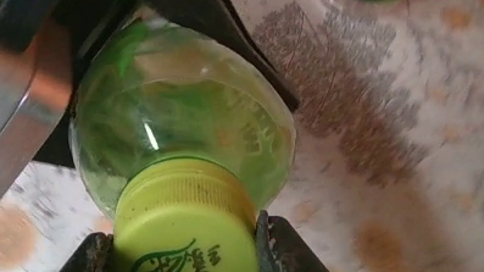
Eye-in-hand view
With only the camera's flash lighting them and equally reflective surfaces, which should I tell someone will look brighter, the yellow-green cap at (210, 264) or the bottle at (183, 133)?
The yellow-green cap
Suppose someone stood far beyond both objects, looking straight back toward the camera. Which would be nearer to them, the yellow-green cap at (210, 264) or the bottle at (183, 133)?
The bottle
